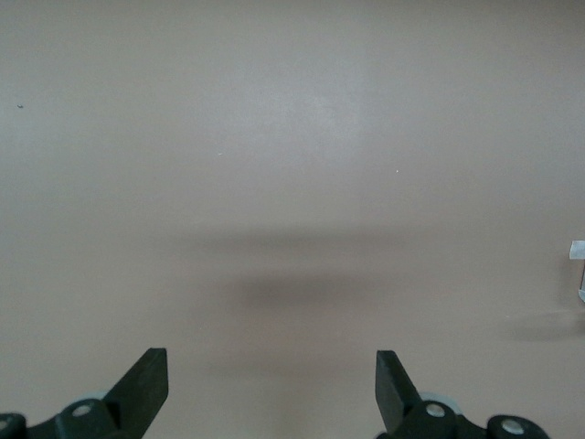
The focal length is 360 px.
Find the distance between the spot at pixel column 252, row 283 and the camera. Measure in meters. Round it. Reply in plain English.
The distance between the lens and the spot at pixel column 252, row 283 is 0.58 meters.
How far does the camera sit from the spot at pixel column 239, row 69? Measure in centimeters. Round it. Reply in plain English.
The spot at pixel column 239, row 69 lies at roughly 53 centimeters from the camera.
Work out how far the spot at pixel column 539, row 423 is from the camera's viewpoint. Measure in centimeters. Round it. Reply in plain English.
Relative to the camera, the spot at pixel column 539, row 423 sits at a depth of 62 centimeters.
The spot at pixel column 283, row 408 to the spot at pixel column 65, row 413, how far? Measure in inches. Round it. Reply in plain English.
A straight line from the spot at pixel column 283, row 408 to the spot at pixel column 65, row 413 would be 23 inches long.
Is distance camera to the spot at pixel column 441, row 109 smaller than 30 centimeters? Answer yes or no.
no
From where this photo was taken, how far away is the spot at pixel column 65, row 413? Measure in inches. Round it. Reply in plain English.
In camera coordinates, the spot at pixel column 65, row 413 has a depth of 4 inches.
